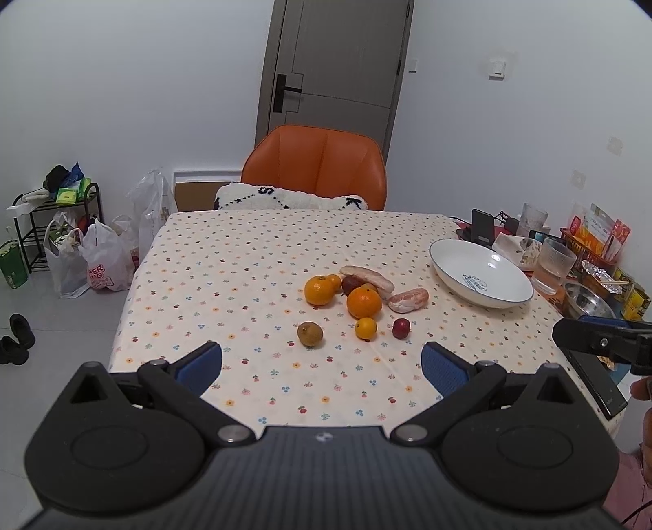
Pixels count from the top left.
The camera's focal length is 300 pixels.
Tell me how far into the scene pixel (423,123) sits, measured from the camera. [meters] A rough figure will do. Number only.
1.5
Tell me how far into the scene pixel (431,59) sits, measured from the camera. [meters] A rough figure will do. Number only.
1.3
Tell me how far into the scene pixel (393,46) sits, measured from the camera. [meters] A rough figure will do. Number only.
1.5
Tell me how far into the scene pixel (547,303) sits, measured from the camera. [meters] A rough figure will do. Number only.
0.5
